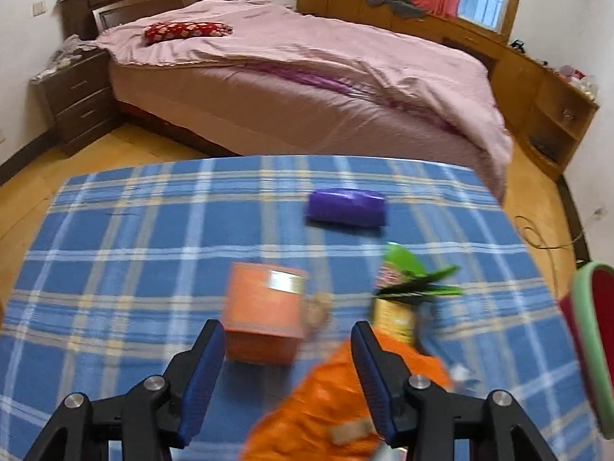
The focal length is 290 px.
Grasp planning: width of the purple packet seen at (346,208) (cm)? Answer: 3.6 centimetres
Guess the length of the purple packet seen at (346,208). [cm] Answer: Approximately 7.2 centimetres.
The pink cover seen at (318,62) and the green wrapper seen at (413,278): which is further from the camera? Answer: The pink cover.
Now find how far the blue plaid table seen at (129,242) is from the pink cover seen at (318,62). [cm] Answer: Somewhere around 80.0 centimetres.
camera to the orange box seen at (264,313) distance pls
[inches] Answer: The orange box seen at (264,313) sits about 5.8 inches away.
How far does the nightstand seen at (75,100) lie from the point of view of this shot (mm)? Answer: 1075 millimetres.
